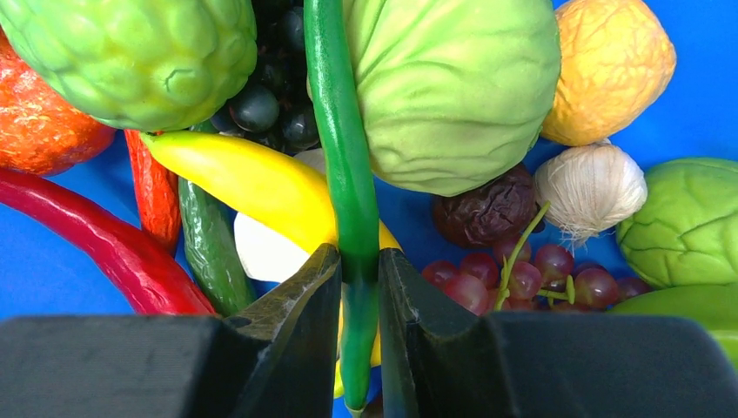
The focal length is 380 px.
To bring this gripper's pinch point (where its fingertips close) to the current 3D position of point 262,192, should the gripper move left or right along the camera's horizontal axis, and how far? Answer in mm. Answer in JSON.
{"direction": "left", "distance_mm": 35}

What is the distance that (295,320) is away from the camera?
0.074 meters

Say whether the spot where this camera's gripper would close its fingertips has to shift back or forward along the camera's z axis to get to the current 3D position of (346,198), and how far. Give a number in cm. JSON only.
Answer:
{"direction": "back", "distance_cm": 2.4}

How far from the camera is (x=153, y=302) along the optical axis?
0.174 meters

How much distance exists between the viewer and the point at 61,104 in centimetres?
16.3

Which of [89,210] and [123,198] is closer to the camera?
[89,210]

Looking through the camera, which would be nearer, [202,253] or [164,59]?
[164,59]

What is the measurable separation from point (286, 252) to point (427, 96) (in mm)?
121

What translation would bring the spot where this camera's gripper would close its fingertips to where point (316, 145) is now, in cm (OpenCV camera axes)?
(-2.0, -4.6, 2.3)

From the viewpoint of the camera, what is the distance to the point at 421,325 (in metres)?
0.069

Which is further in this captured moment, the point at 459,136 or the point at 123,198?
the point at 123,198

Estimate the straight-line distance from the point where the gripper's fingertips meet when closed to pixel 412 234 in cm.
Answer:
6.1

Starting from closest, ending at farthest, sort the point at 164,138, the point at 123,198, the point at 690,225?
the point at 164,138, the point at 690,225, the point at 123,198

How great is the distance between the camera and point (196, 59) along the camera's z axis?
0.103 meters

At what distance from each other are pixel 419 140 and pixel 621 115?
9.5cm

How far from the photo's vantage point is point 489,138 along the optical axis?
0.116 meters

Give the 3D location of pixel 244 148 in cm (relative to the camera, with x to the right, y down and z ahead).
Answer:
(-4.3, -2.1, 13.3)

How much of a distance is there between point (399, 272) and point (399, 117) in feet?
0.151

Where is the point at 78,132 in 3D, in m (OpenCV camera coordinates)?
(-0.132, -0.034, 0.171)

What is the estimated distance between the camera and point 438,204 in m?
0.174

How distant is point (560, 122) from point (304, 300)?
0.132 metres

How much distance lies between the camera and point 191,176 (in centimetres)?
13.1

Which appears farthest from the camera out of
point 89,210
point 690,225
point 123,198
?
point 123,198

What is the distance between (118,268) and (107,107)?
0.328 ft

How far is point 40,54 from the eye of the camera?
9.8 cm

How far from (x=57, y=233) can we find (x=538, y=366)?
0.731 feet

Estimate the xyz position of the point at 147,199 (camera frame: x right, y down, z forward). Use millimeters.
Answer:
(-110, -4, 188)
